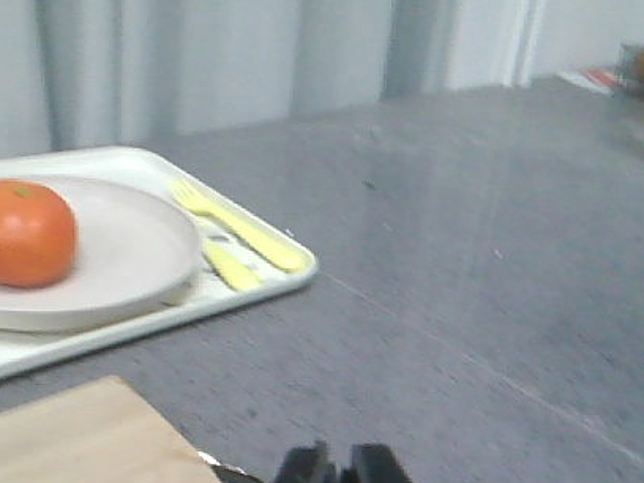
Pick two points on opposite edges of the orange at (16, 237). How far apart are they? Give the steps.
Real span ≈ 6.6 cm
Edge pixels: (16, 180), (16, 286)
Span in the image = 286 − 180 = 106 px
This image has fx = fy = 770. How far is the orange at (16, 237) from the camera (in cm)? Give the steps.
Distance = focal length × real span ÷ span in the image = 770 × 6.6 ÷ 106 = 47.9 cm
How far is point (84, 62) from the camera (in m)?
0.699
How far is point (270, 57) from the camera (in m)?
0.863
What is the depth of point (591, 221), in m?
0.749
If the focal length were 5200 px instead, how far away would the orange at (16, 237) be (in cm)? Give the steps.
Distance = focal length × real span ÷ span in the image = 5200 × 6.6 ÷ 106 = 323.8 cm
